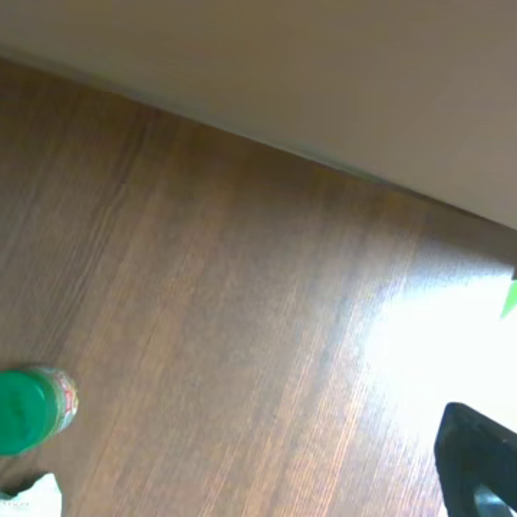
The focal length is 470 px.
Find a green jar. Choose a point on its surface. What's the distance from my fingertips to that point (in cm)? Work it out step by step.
Where the fingertips would meet: at (198, 428), depth ≈ 9.5 cm
Green jar: at (23, 402), depth ≈ 37.1 cm
Ahead = object depth − fingertip depth = 37.1 − 9.5 = 27.6 cm
Right of the fingertips ≈ -14.1 cm
Down from the fingertips ≈ 8.2 cm
Distance = √(ahead² + right² + down²) = √(27.6² + (-14.1)² + 8.2²) = 32.1 cm
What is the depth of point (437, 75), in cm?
30.1
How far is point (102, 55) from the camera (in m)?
0.435
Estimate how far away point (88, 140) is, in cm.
49.4
